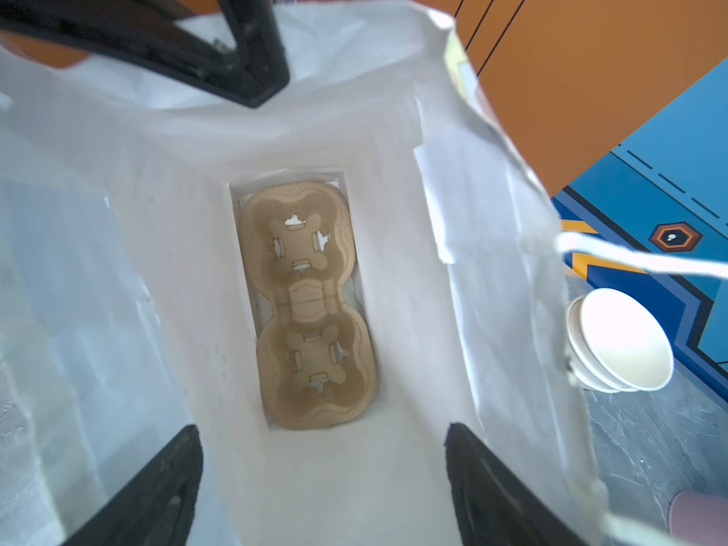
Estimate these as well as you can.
How far left/right, up/down and in/out from the fingertips is the bag located at (447, 211)? Use a full sentence.
To bring the fingertips to the bag located at (447, 211), the gripper must move 4 cm to the right, 6 cm up and 4 cm forward.

